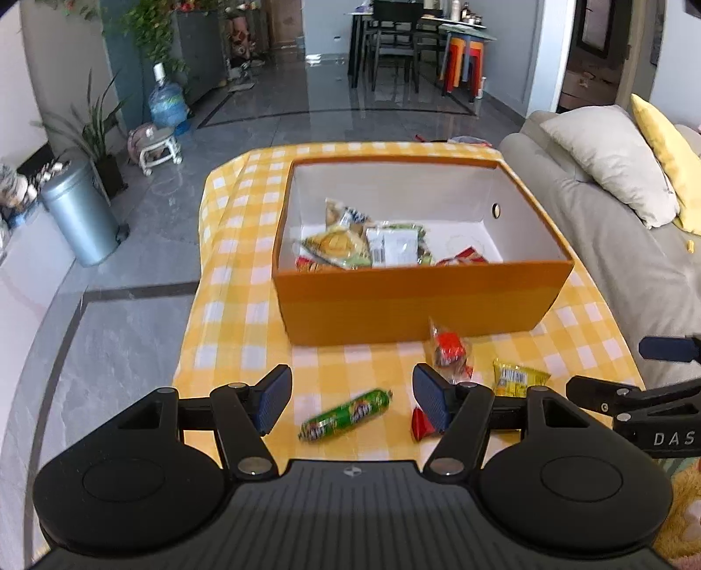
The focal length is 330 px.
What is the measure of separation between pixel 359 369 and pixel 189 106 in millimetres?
2763

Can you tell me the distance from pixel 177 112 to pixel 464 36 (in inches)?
90.03

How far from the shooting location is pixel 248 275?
0.422m

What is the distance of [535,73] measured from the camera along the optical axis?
1.653m

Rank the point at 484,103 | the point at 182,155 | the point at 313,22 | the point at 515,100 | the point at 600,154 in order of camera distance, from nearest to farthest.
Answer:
the point at 600,154
the point at 182,155
the point at 515,100
the point at 484,103
the point at 313,22

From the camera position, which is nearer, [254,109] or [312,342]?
[312,342]

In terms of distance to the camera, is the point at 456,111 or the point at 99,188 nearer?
the point at 99,188

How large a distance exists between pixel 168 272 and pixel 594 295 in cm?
117.2

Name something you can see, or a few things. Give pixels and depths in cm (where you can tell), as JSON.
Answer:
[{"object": "yellow checked cloth", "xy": [236, 307], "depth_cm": 38.6}, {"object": "clear red packet", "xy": [448, 350]}, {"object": "yellow packet", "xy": [517, 376], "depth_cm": 30.5}, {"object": "grey sofa", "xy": [614, 245], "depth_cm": 52.7}, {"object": "orange box", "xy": [416, 293], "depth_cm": 29.3}, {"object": "metal bin", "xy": [81, 215], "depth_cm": 90.1}]

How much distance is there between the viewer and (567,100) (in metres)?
2.360

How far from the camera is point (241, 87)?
2.787 metres

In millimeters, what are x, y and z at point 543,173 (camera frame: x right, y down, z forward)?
(517, -326, 735)

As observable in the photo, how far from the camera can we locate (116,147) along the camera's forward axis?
5.321 feet

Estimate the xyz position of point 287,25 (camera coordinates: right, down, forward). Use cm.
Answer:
(-110.5, -452.8, 405.7)

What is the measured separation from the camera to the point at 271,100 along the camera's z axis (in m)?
2.343

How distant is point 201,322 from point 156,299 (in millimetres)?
718

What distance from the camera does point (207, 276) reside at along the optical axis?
42.2cm

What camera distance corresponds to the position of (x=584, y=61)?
2.547 meters
